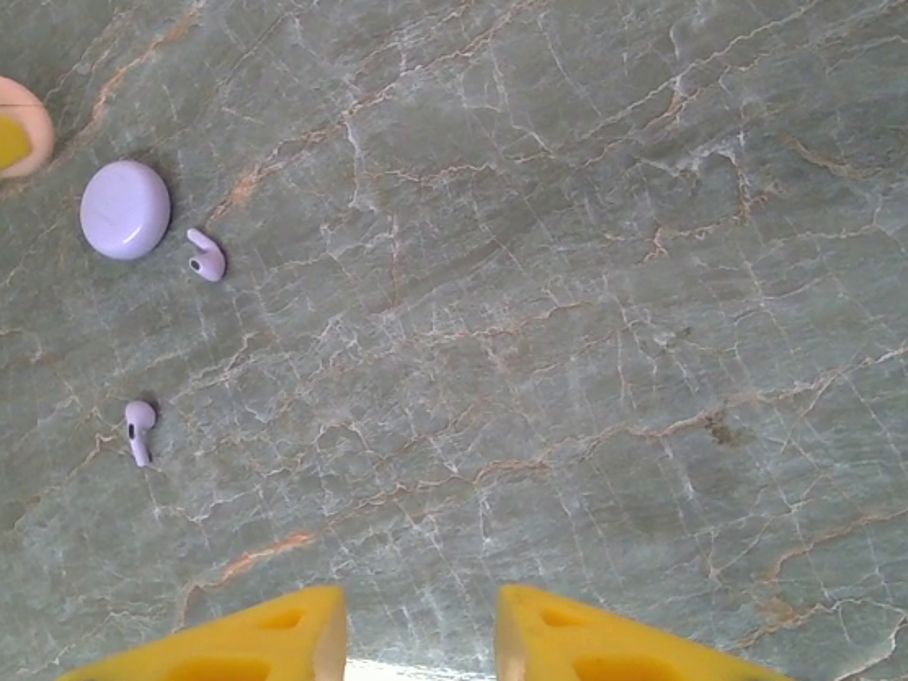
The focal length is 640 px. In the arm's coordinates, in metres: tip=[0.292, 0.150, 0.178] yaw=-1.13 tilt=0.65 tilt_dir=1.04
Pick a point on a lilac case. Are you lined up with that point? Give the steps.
Lilac case: pixel (126, 209)
Where the gripper would land if it went straight down: (590, 494)
Gap right in the image ≈ -0.214 m
Gap up in the image ≈ 0.132 m
Image right, in the arm's axes = (cos(yaw), sin(yaw)) = (cos(-1.13), sin(-1.13)) = (0.427, -0.904)
Image up, in the arm's axes = (-sin(yaw), cos(yaw)) = (0.904, 0.427)
Move = gap right × image right + gap up × image up = -0.214 × (0.427, -0.904) + 0.132 × (0.904, 0.427) = (0.028, 0.250) m
Target = tip + move = (0.292, 0.150) + (0.028, 0.250) = (0.320, 0.400) m
Length of the move = √(0.028² + 0.250²) = 0.252 m
Lined up (within 0.02 m)? 0.252 ≥ 0.02, so no
